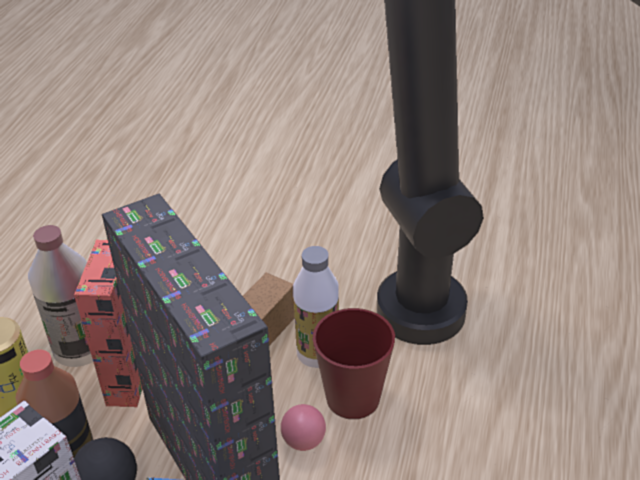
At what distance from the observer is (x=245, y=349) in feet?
2.180

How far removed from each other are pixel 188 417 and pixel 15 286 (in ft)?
1.589

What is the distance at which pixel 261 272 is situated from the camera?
3.795ft

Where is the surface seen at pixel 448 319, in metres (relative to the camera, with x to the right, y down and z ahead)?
(0.157, 0.097, 1.035)

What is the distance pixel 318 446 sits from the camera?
93.8 centimetres

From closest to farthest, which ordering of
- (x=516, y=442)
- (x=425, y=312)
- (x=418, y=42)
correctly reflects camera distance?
(x=418, y=42) → (x=516, y=442) → (x=425, y=312)

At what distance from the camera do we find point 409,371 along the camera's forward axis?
1.018m

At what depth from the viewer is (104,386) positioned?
961mm

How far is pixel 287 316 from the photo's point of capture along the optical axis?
1.067 meters

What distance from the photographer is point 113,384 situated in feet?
3.143

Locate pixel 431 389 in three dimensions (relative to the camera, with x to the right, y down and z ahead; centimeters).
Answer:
(13.1, 17.6, 99.7)

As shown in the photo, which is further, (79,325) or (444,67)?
(79,325)

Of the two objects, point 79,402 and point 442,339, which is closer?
point 79,402

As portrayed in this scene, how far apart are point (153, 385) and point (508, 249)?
55.4cm

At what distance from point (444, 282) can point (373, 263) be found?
0.545 ft

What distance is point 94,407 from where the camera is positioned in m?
0.984

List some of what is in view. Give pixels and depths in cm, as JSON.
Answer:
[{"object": "box", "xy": [107, 329], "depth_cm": 89.9}]

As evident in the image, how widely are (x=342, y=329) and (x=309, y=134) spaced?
20.80 inches
